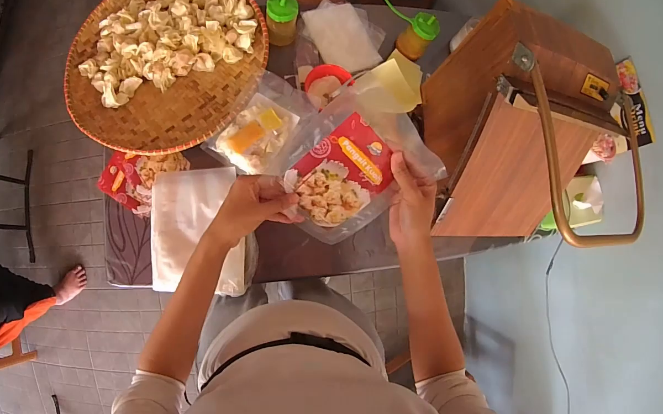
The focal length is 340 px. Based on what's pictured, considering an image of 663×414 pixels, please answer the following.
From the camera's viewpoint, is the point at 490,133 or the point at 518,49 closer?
the point at 518,49

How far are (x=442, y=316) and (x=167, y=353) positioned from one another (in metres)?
0.333

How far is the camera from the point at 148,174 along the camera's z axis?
1.928 ft

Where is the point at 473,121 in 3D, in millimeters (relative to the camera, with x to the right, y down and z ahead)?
(241, -134, 516)

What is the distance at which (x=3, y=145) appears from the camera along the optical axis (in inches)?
42.24

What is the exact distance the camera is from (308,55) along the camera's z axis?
0.662m

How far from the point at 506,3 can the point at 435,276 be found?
39.1 centimetres

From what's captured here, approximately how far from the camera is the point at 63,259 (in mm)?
1136

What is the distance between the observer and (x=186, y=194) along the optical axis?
564 millimetres

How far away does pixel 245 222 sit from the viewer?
1.243 feet

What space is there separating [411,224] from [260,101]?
0.349m

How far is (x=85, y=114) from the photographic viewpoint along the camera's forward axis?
1.789ft

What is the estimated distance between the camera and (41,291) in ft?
3.067

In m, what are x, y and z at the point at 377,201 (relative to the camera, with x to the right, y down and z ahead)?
(0.058, -0.006, 0.425)

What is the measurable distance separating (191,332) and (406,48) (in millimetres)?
686

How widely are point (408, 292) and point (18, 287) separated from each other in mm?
1397

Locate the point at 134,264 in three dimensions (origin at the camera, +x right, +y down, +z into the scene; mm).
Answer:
(-370, 117, 566)

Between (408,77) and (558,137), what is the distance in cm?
34.6

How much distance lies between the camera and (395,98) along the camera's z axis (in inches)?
26.66
